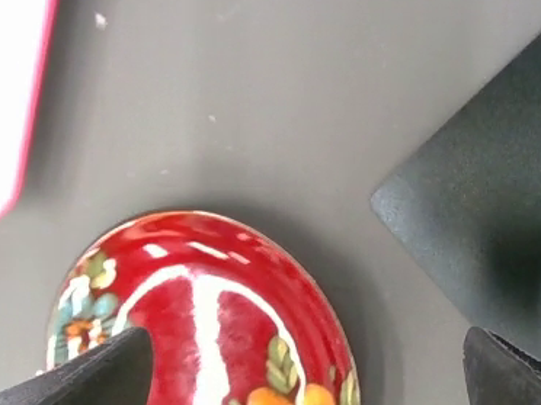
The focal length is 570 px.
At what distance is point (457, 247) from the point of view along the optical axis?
0.214 metres

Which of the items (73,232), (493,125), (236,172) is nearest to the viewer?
(493,125)

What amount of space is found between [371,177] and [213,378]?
11.3 cm

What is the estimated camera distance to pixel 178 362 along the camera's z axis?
0.261 metres

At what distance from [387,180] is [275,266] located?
0.185 feet

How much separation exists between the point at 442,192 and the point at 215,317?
0.112 meters

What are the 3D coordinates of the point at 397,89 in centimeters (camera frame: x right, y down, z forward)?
(5.1, -4.5, 22.8)

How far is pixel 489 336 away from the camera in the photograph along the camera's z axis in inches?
5.02

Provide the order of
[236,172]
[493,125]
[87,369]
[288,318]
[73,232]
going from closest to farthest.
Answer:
[87,369] → [493,125] → [288,318] → [236,172] → [73,232]

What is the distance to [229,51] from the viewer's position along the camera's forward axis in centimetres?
26.0

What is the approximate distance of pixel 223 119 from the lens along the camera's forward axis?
0.261m

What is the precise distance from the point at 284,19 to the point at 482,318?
5.82 inches

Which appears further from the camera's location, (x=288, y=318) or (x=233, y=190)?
(x=233, y=190)

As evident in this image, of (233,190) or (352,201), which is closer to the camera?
(352,201)

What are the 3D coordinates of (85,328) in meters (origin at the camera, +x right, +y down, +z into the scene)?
(-0.088, 0.061, 0.276)

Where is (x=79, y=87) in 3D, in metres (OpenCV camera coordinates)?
(-0.093, -0.055, 0.294)

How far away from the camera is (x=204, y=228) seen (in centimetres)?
24.1

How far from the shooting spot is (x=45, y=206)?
0.304 metres

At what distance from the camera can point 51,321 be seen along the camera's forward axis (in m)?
0.276

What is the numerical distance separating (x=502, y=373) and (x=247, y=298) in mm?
144

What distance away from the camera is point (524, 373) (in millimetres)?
102

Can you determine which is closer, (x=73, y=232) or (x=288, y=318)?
(x=288, y=318)

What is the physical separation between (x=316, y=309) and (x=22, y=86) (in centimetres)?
16.9
